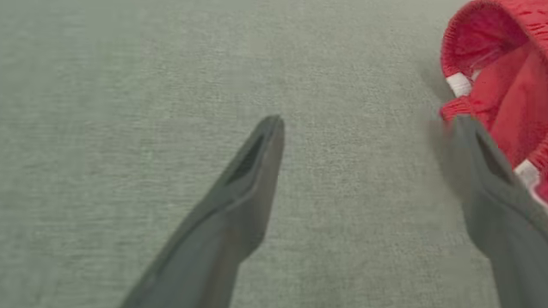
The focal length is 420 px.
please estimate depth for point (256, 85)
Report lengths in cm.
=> 24.8 cm
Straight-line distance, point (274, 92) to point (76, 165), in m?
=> 0.105 m
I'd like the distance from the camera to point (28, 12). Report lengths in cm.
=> 27.4 cm
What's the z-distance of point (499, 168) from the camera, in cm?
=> 8.0 cm
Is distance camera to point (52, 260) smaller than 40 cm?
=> yes
